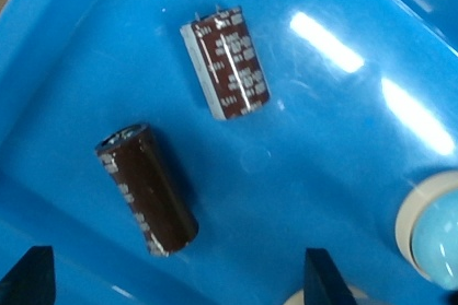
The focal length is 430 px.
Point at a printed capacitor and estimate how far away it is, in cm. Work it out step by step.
Pixel: (226, 61)
Opposite edges: (208, 15), (245, 114)
Apparent span = √((245 − 208)² + (114 − 15)²) = 106 px
True span ≈ 4.7 cm
Distance from the camera = focal length × true span ÷ apparent span = 430 × 4.7 ÷ 106 = 19.1 cm
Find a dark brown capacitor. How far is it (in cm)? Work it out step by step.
Pixel: (147, 188)
Opposite edges: (127, 202), (170, 179)
Apparent span = √((170 − 127)² + (202 − 179)²) = 49 px
True span ≈ 2.3 cm
Distance from the camera = focal length × true span ÷ apparent span = 430 × 2.3 ÷ 49 = 20.2 cm
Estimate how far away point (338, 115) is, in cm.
22.4
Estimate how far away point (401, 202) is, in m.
0.238
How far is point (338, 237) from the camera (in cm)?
24.1
